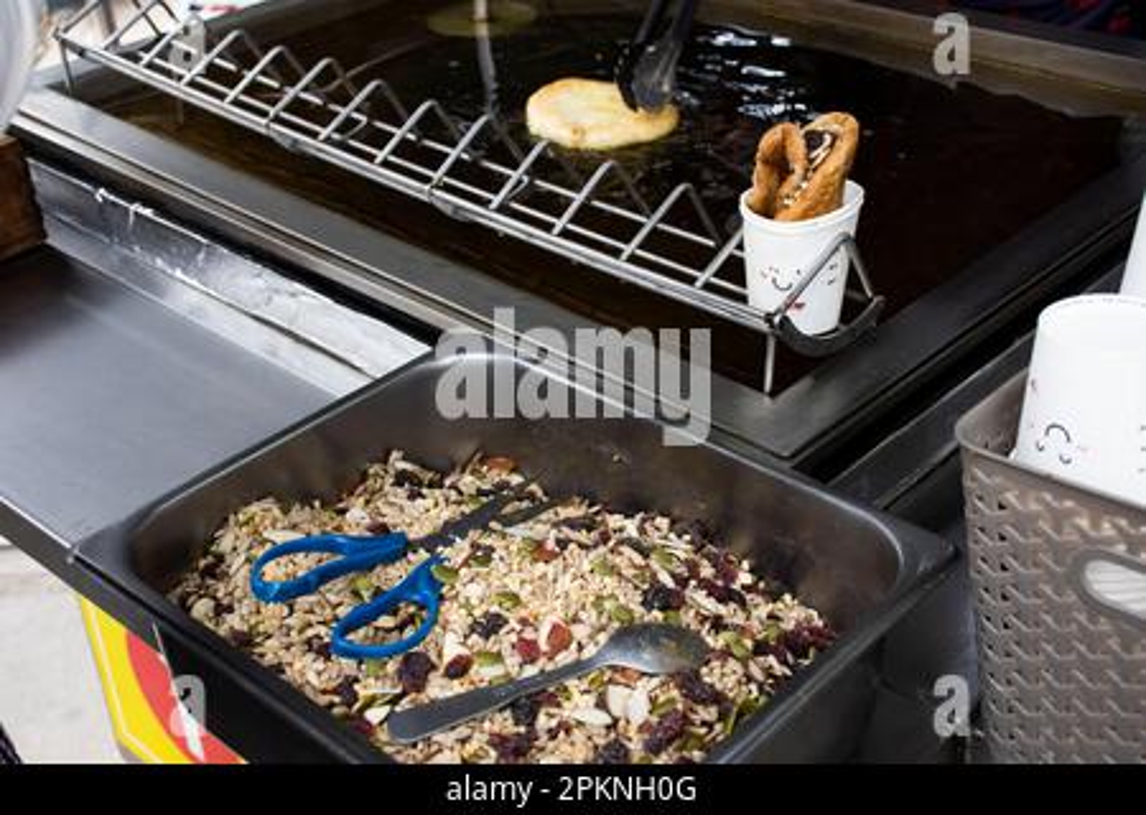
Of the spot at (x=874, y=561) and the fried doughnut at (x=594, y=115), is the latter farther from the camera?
yes
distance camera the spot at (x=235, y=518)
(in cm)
roughly 91.4 centimetres
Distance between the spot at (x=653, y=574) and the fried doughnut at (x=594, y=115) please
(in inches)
roughly 21.3 inches
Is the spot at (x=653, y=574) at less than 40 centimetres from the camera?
no
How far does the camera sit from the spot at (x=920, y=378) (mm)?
roughly 993 millimetres
